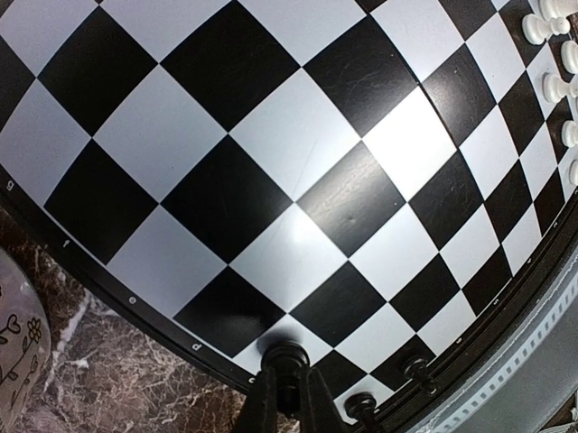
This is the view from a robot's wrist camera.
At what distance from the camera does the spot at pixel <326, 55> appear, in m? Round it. 0.09
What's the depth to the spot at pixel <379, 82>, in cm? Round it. 10
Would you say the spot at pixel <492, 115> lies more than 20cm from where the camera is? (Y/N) N
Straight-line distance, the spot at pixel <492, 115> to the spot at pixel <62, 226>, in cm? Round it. 18
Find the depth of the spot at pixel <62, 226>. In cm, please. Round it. 9
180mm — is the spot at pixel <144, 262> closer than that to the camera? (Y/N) Y
